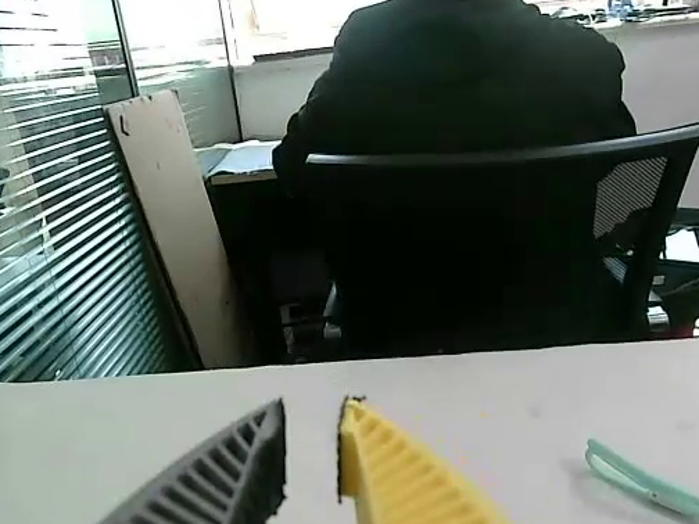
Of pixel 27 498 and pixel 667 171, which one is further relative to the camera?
pixel 667 171

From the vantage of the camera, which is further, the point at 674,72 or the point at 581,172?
the point at 674,72

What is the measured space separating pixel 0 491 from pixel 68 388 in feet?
0.538

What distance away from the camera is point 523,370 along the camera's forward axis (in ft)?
1.853

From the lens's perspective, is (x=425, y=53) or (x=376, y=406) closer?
(x=376, y=406)

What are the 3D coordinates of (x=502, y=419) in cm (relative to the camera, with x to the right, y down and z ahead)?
(12.3, 12.6, 50.4)

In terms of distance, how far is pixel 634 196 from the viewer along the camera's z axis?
80.3 centimetres

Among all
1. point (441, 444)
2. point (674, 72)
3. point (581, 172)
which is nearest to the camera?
point (441, 444)

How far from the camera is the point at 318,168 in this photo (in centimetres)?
81.5

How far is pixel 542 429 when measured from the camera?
1.595ft

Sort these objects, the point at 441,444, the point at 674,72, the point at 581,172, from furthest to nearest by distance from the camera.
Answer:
the point at 674,72, the point at 581,172, the point at 441,444

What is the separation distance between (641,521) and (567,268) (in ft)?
1.590

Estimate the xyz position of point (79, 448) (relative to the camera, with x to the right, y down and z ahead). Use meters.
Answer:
(-0.246, 0.170, 0.559)

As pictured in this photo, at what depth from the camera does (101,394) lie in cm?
64.7

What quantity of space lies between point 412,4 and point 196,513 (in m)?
0.874

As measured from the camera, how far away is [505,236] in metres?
0.809

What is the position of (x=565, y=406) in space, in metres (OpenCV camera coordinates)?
(0.173, 0.116, 0.507)

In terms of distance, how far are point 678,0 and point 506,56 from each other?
169.5cm

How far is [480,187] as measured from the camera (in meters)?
0.775

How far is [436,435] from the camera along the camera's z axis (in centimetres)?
49.6

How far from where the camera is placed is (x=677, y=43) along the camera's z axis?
2.129 meters

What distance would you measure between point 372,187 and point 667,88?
1789 mm

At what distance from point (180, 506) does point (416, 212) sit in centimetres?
73.1
